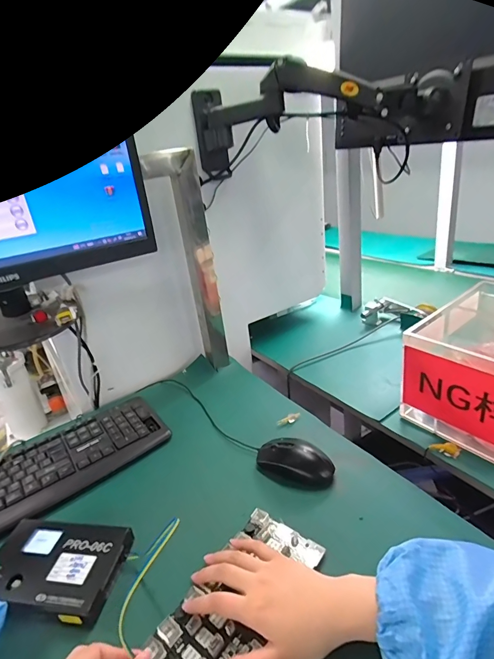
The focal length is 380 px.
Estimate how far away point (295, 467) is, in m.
0.544
